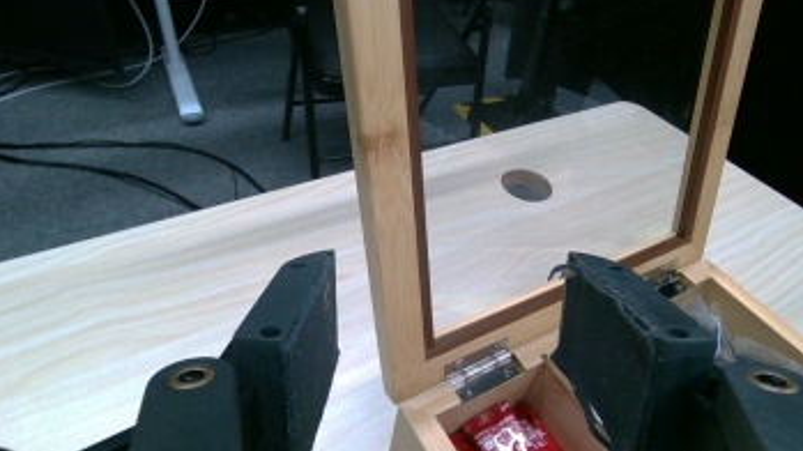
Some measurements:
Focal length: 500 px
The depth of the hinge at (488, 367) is 9.7 in.
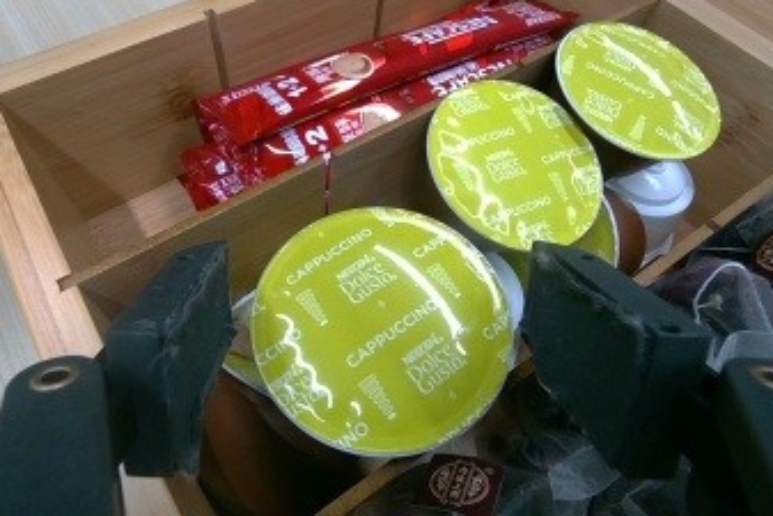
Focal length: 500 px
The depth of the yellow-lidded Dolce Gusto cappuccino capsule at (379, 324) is 3.9 in.
